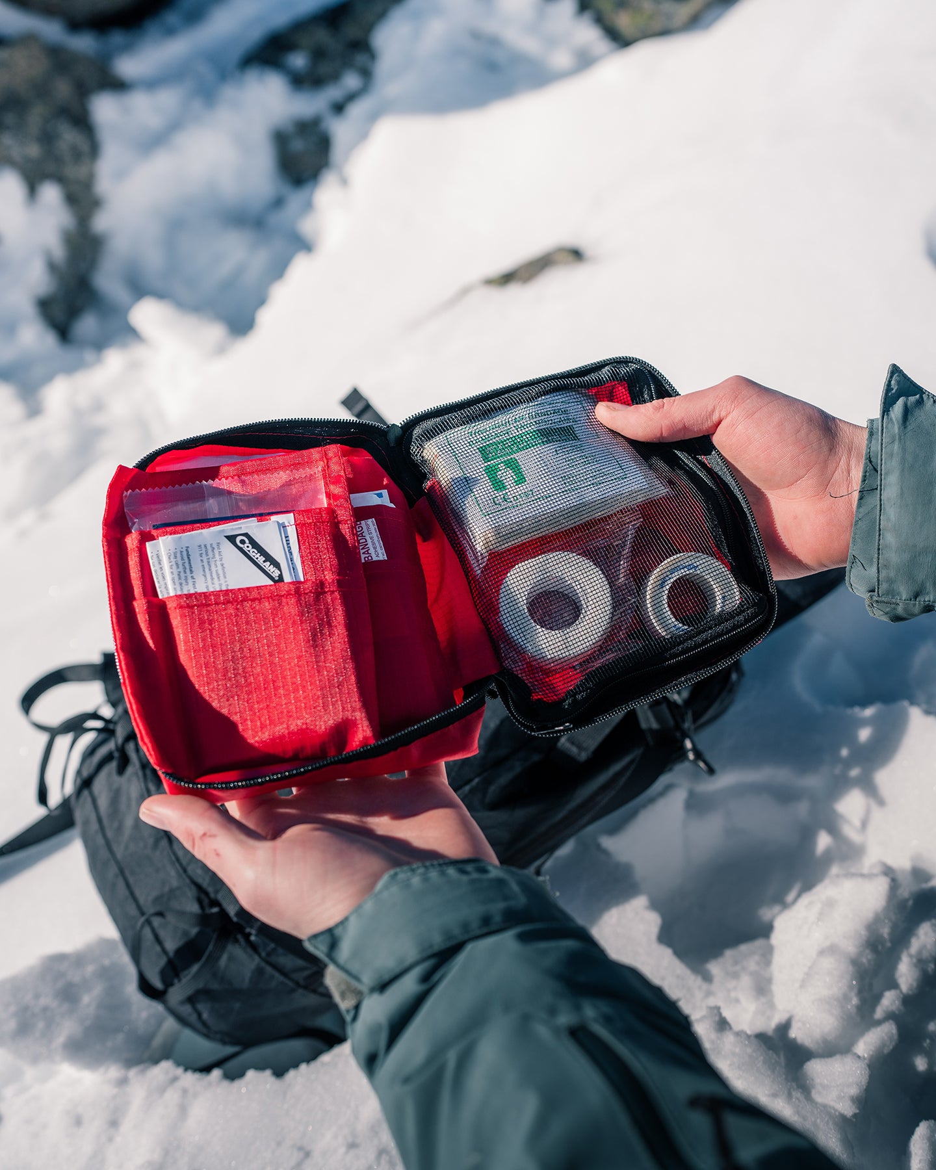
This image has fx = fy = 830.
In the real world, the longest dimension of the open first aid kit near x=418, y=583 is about 29.9 cm.
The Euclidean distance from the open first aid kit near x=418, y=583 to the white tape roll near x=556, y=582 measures 6.4 cm.
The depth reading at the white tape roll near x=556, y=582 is 38.3 cm.
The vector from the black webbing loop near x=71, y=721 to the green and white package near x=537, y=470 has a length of 29.4 cm.
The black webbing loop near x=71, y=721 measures 5.2 cm across.
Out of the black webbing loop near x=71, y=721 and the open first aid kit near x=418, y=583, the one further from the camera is the black webbing loop.
